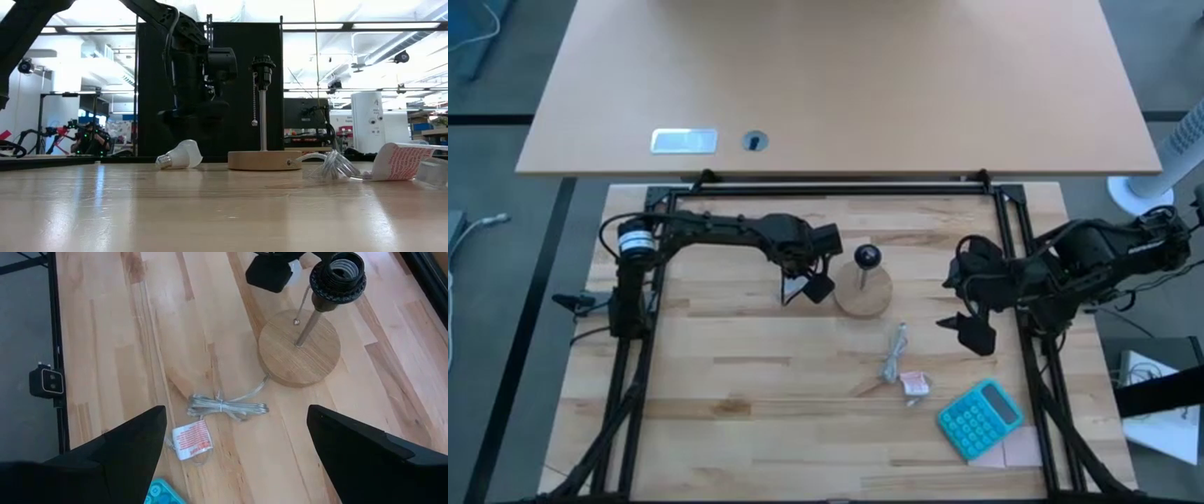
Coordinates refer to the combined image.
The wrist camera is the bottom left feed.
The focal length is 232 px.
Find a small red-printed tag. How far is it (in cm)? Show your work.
Position in the image: (190, 440)
Opposite edges: (174, 445), (209, 434)
Size in pixels = sqrt((209 - 174)^2 + (445 - 434)^2) = 37 px
Actual size: about 6.4 cm
Distance = focal length * actual size / size in pixels = 232 * 6.4 / 37 = 40.1 cm
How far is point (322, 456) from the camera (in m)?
0.10
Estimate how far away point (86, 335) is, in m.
0.48
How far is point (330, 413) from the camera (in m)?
0.09
